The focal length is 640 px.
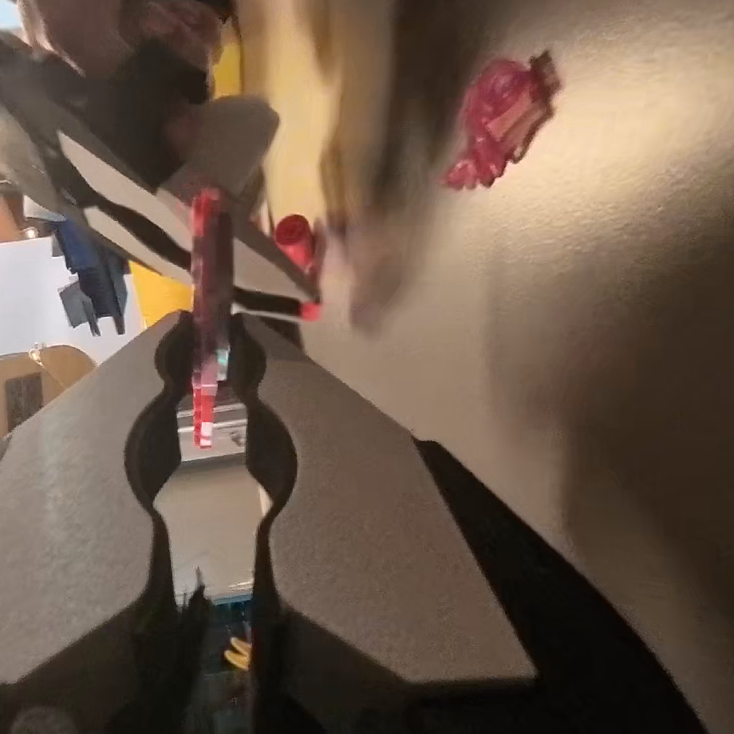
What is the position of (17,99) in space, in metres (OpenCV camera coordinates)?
(-0.117, -0.090, 0.196)

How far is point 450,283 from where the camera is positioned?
5.79 inches

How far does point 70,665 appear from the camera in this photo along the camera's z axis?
59 mm

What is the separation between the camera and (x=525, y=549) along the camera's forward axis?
0.279ft

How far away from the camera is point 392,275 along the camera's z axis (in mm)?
183

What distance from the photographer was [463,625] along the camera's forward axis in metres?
0.074

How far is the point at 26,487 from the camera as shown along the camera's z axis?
0.256 ft

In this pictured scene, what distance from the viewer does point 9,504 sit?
2.96 inches

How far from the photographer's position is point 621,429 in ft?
0.324

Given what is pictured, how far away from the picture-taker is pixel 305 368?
0.370 feet
